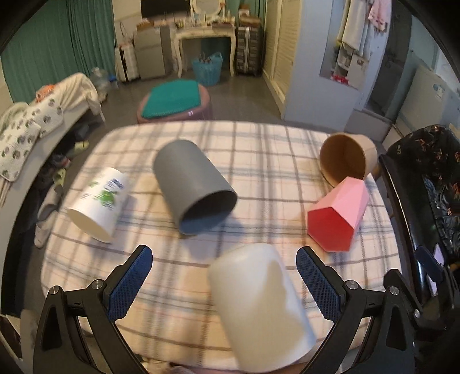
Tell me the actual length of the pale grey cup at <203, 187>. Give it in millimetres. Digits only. 113
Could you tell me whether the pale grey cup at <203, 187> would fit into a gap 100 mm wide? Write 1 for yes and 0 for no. 1
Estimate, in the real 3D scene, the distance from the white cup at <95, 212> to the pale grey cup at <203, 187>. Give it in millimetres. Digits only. 123
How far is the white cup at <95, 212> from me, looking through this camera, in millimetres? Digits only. 154
